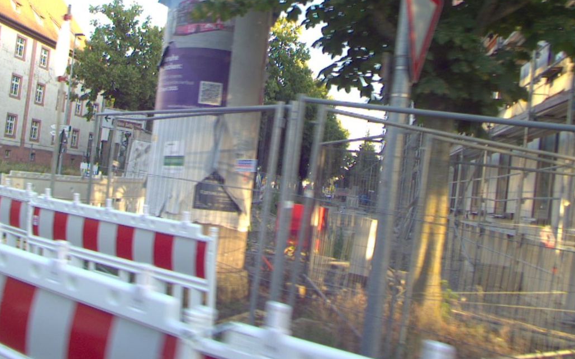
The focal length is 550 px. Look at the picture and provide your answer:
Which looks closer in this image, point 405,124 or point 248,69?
point 405,124

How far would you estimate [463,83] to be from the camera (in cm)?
540

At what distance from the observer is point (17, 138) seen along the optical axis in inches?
1807

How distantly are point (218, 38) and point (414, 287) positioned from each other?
11.1ft

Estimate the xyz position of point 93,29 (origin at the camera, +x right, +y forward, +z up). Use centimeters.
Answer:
(-1404, 3826, 1043)

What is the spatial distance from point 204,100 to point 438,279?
3124 millimetres

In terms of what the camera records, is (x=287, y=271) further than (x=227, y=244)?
Yes

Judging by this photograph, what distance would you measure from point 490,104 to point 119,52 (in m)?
34.1

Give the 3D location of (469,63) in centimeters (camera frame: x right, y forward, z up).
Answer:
(165, 530, 103)

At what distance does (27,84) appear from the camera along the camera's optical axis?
46.5 metres

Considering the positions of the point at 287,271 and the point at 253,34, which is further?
the point at 287,271

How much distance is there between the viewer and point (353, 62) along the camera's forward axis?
607 cm

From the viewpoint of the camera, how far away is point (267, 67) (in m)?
6.93

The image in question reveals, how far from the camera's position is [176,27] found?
6522mm

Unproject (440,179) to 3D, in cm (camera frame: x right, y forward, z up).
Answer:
(149, 570, 0)

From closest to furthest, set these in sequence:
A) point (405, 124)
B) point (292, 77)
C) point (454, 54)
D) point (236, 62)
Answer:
1. point (405, 124)
2. point (454, 54)
3. point (236, 62)
4. point (292, 77)

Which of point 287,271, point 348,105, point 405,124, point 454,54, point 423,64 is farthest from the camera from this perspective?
point 287,271

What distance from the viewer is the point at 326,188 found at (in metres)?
7.29

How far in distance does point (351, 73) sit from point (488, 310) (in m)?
5.90

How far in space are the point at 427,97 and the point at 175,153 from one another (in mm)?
2579

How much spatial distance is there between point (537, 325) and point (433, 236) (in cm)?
494

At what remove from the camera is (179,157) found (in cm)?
516

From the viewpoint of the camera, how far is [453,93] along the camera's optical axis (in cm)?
535
